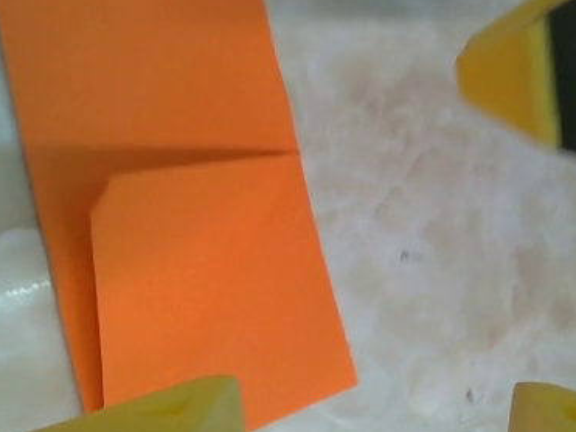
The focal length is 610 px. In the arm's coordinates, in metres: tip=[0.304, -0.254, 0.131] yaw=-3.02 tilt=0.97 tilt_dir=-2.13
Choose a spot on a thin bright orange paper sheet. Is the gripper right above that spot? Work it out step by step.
Thin bright orange paper sheet: pixel (152, 101)
Spot straight below the gripper: (103, 369)
Offset right in the image ≈ 0.006 m
Offset up in the image ≈ 0.086 m
Image right, in the arm's axes = (cos(yaw), sin(yaw)) = (cos(-3.02), sin(-3.02)) = (-0.993, -0.121)
Image up, in the arm's axes = (-sin(yaw), cos(yaw)) = (0.121, -0.993)
Move = offset right * image right + offset up * image up = 0.006 * (-0.993, -0.121) + 0.086 * (0.121, -0.993) = (0.004, -0.086) m
New position = tip + move = (0.304, -0.254) + (0.004, -0.086) = (0.308, -0.340) m
Distance to move = sqrt(0.004^2 + (-0.086)^2) = 0.086 m
Lined up (within 0.02 m)? 0.086 >= 0.02, so no
